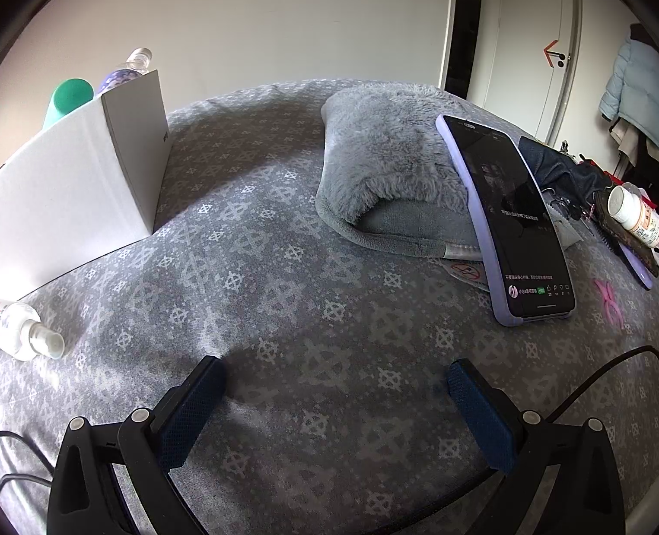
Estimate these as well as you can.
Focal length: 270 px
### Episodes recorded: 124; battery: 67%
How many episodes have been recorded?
124 episodes

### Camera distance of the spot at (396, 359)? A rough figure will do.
115 millimetres

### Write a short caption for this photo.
A phone leans on a fluffy grey item on a patterned cloth, with two gripper jaws in the foreground.

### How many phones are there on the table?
There is one phone.

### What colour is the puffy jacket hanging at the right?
Light blue

